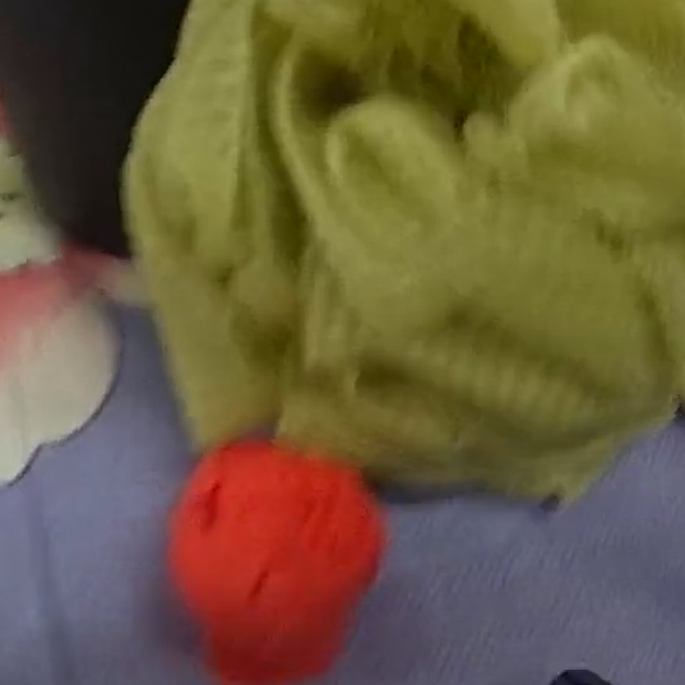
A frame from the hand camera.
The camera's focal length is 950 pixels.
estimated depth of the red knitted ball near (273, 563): 15.1 cm
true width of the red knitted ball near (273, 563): 3.4 cm
